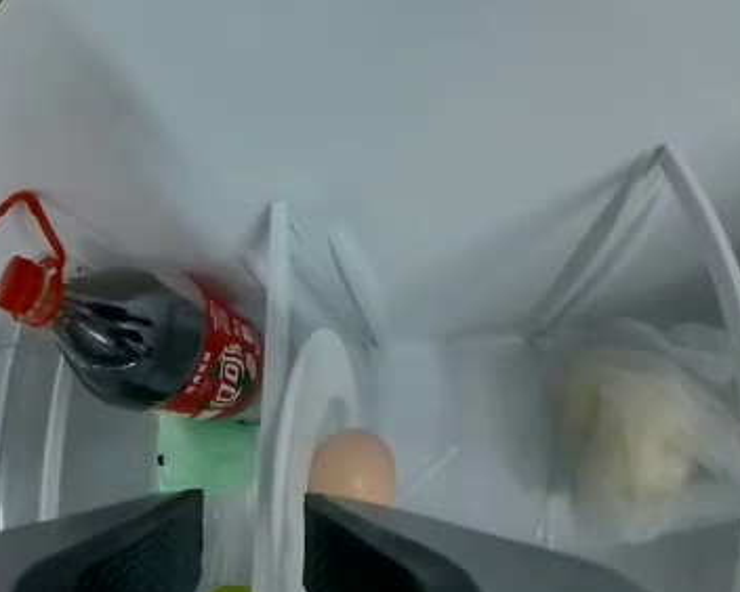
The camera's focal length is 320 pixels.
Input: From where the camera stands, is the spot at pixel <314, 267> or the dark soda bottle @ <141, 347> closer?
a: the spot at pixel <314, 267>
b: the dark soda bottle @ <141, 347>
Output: b
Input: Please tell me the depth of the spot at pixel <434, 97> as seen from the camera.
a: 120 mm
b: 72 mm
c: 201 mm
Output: a
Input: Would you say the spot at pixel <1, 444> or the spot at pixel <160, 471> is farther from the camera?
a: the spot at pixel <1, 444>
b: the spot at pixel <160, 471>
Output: b
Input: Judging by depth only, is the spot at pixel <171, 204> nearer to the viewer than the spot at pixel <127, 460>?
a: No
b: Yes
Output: b
